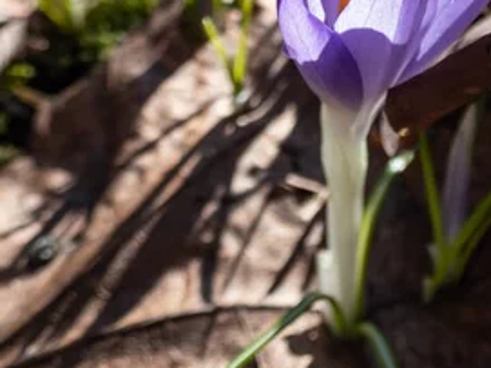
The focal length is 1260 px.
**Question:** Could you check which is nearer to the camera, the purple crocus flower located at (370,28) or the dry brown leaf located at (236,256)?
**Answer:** the purple crocus flower

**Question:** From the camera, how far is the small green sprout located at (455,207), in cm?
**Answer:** 26.3 centimeters

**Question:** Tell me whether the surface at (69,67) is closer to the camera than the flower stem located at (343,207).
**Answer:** no

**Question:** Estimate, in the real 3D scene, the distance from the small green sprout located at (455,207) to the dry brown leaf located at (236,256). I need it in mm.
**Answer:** 48 millimeters

